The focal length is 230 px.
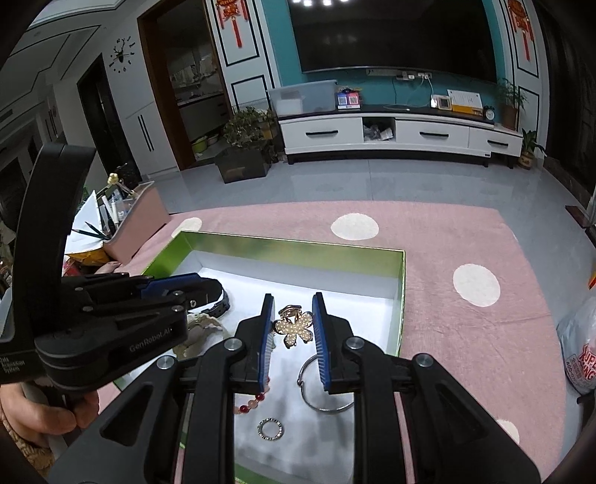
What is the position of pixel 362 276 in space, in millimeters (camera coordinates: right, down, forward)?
(68, 34, 222)

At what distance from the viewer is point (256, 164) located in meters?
1.632

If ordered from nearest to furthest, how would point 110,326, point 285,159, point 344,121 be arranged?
point 110,326 → point 344,121 → point 285,159

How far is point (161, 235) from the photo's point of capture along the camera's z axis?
0.436 metres

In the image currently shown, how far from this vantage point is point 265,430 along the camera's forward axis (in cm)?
14.7

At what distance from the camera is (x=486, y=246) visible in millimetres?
249

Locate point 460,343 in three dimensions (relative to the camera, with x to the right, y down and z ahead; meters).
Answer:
(0.166, 0.102, 0.169)

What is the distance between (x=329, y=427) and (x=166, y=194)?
2296 millimetres

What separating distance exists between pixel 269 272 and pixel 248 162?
5.002ft

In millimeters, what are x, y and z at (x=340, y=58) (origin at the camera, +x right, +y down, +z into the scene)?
(344, -1389, 1303)

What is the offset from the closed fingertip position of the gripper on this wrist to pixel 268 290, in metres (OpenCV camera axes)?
(-0.034, 0.023, 0.145)

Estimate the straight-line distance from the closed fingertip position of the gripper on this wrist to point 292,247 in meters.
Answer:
0.105

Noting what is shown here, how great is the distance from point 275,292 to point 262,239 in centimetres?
7.1

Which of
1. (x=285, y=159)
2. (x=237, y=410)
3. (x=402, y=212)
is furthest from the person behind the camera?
(x=285, y=159)

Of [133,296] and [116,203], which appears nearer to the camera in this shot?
[133,296]

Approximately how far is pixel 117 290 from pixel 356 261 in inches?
8.17

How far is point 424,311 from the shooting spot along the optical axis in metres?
0.210

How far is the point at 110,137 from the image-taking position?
257.3 centimetres

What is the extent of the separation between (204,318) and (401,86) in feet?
6.498

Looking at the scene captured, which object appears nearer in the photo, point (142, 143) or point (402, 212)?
point (402, 212)

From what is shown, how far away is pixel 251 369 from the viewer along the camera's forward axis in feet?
0.221

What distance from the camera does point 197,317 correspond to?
0.710ft

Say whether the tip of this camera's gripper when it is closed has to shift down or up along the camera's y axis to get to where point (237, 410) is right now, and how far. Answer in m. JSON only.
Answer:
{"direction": "down", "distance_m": 0.118}

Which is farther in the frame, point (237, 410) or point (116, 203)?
point (116, 203)

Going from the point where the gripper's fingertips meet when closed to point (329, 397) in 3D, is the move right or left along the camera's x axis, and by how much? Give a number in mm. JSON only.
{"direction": "right", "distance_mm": 29}

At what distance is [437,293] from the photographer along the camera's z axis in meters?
0.221

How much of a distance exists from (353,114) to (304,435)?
5.453 feet
